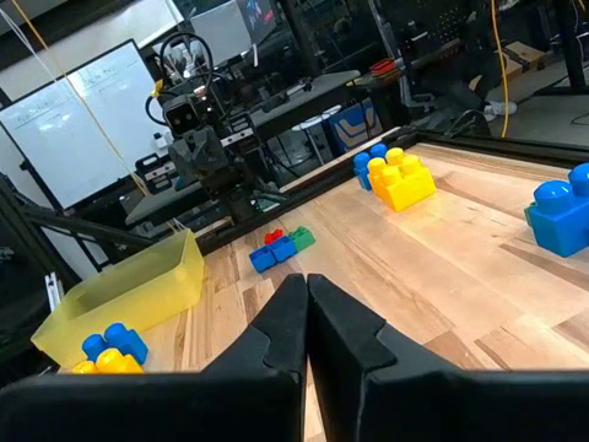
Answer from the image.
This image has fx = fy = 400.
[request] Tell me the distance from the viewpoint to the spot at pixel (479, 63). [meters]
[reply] 2.87
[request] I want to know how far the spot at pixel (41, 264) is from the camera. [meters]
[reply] 0.70
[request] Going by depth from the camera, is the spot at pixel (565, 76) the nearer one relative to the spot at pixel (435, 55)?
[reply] No
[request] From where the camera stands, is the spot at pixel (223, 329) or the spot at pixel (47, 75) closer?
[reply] spot at pixel (223, 329)
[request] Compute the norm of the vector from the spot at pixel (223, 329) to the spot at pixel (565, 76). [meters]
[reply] 4.21
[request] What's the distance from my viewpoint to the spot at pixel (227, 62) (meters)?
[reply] 3.47
